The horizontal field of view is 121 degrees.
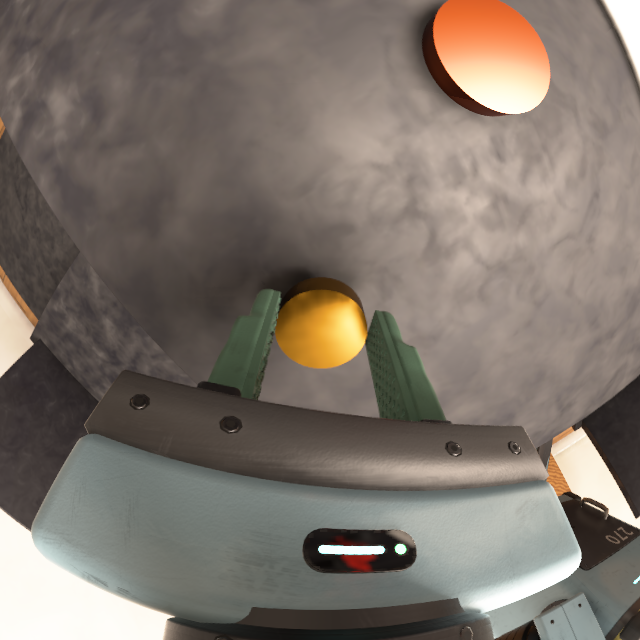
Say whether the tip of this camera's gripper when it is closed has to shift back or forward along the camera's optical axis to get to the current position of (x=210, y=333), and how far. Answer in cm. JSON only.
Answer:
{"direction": "forward", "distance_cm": 5.3}

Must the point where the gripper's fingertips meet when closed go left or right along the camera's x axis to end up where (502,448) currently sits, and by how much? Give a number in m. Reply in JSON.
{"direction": "right", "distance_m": 0.045}

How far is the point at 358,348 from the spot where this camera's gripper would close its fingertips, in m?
0.026

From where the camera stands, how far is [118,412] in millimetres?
51

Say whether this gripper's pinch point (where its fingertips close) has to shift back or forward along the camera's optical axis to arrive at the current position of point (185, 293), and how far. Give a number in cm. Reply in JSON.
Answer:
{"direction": "forward", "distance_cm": 3.8}

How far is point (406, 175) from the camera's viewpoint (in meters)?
0.153

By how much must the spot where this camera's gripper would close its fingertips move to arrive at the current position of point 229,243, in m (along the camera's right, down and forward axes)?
(-0.057, -0.045, 0.021)

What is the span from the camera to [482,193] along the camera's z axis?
0.155 m

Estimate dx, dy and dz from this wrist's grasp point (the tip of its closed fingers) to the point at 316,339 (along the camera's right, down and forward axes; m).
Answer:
(-0.004, 0.012, 0.005)

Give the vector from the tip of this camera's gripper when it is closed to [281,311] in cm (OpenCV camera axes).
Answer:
(-2.1, -0.3, -0.3)

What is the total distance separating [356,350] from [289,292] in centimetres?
4.7

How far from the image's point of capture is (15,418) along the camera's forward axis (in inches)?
16.14

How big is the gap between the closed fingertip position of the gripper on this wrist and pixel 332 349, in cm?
2.0

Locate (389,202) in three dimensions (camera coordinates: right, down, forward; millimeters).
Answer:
(40, -67, 161)

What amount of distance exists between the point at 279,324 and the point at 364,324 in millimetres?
43

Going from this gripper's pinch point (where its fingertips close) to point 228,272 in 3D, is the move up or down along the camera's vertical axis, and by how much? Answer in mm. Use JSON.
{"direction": "up", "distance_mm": 29}

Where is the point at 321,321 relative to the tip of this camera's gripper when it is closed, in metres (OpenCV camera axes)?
(-0.002, 0.002, 0.000)

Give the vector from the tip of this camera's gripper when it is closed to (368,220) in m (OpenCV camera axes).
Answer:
(0.026, -0.056, 0.014)

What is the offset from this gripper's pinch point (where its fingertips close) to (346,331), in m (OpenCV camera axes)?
(0.011, 0.007, 0.003)

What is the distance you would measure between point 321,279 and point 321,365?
4.8 cm
